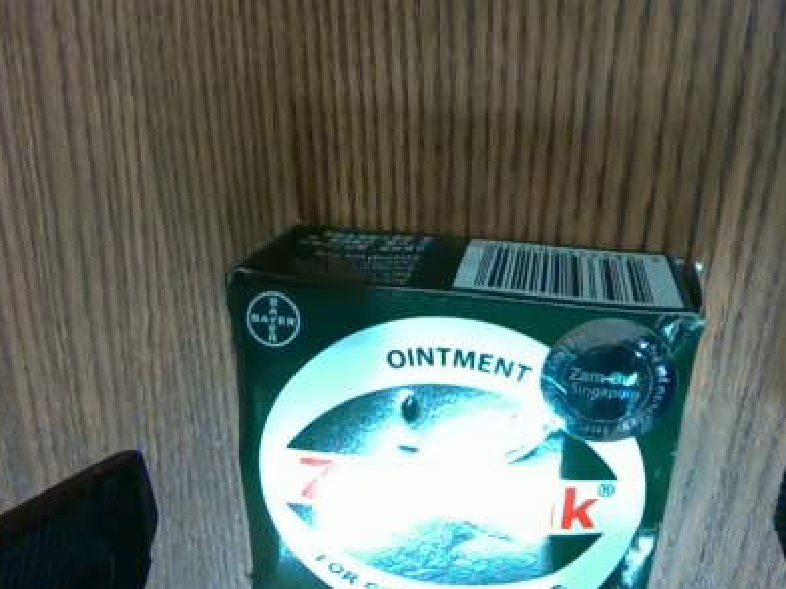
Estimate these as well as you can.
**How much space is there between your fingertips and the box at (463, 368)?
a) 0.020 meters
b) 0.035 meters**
a) 0.020 meters

